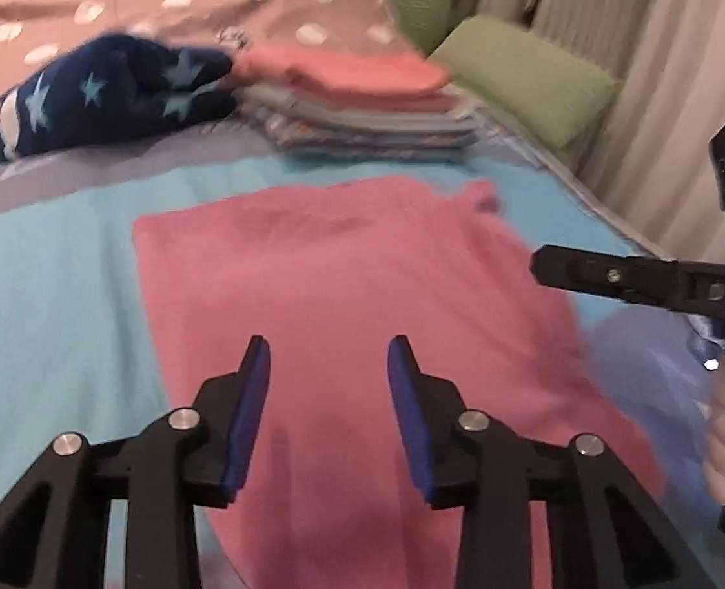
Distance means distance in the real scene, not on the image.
range point (146, 493) to point (313, 280): 171 millimetres
depth to point (313, 280): 220 millimetres
camera distance point (105, 73) minus point (231, 305): 35 millimetres
point (231, 305) to point (231, 271) dist: 24 millimetres
point (105, 73) / point (246, 42) distance: 553 millimetres
front-most of point (530, 388), point (246, 42): Point (530, 388)
